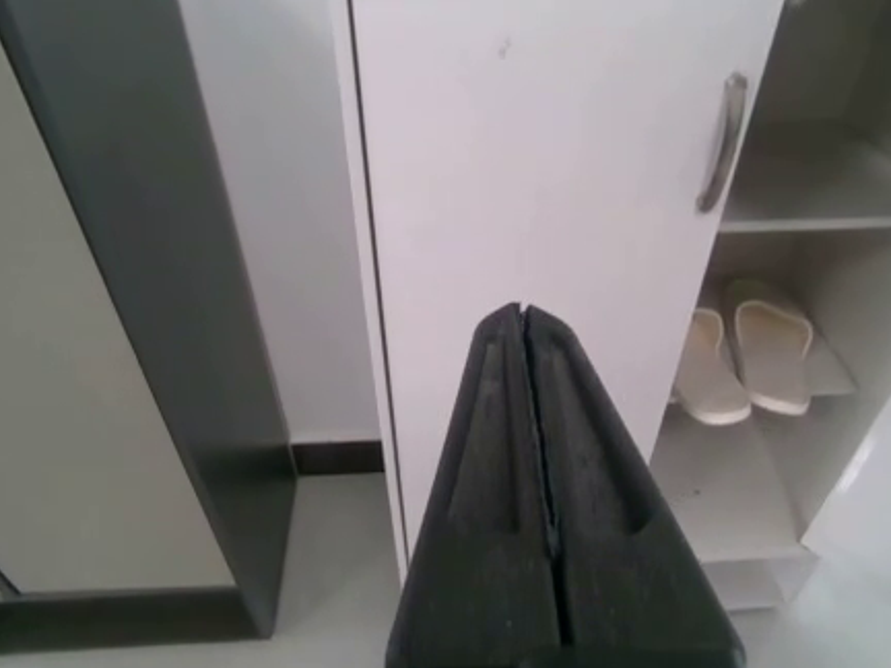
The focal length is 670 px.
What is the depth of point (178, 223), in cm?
58.1
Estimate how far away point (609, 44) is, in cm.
38.3
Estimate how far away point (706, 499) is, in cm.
83.4
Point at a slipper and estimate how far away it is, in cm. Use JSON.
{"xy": [770, 324], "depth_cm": 72.7}
